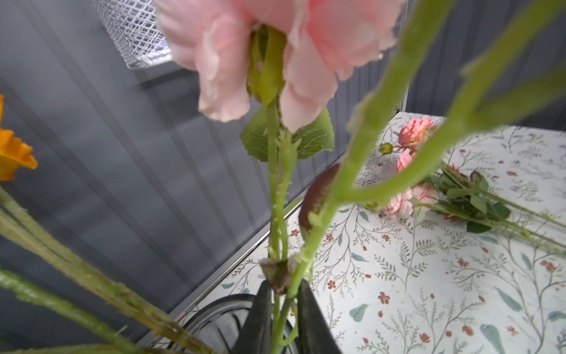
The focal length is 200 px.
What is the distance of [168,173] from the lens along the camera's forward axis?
0.306m

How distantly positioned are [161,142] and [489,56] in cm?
33.0

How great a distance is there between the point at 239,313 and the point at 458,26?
841mm

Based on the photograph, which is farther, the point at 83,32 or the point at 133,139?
the point at 133,139

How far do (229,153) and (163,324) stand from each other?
0.275m

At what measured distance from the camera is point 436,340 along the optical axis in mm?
264

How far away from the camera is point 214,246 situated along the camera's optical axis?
411mm

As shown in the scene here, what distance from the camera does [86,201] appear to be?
0.251m

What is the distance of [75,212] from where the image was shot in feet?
0.809

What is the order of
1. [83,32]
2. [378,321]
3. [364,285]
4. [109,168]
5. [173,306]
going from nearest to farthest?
[83,32] < [109,168] < [378,321] < [364,285] < [173,306]

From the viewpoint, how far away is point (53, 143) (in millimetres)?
218

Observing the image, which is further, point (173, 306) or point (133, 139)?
point (173, 306)

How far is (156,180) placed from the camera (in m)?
0.298

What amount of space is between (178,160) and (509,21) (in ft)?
2.718

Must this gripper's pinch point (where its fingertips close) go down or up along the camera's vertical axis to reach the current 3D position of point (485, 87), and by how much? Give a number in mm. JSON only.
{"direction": "up", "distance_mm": 69}

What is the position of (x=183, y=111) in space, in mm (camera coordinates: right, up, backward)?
(-148, 91, -293)

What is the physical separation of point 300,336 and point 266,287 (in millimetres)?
24

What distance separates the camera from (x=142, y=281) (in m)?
0.324

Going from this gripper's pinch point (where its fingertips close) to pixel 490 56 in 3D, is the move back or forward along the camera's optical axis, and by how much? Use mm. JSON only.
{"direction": "back", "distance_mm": 52}

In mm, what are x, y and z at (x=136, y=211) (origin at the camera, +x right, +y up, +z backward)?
(-217, -48, -293)

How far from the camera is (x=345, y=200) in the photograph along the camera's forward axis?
0.223 ft

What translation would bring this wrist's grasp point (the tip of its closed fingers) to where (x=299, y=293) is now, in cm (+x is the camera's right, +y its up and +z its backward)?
(0.7, 0.4, 1.1)

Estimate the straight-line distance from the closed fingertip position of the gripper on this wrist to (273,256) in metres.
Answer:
0.016

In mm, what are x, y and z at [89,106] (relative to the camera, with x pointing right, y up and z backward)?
(-223, 76, -227)

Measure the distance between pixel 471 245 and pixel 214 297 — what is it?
466 millimetres

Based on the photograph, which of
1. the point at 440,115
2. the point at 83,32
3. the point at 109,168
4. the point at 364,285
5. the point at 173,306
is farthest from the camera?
the point at 440,115

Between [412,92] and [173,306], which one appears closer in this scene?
[173,306]
